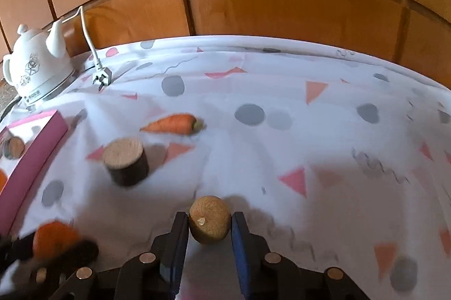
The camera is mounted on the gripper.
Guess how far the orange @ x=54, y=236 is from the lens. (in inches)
4.1 in
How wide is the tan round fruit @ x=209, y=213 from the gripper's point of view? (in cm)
2.3 cm
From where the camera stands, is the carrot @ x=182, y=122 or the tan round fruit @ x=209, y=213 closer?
the tan round fruit
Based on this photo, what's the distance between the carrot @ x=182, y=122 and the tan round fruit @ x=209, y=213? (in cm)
10.2 cm
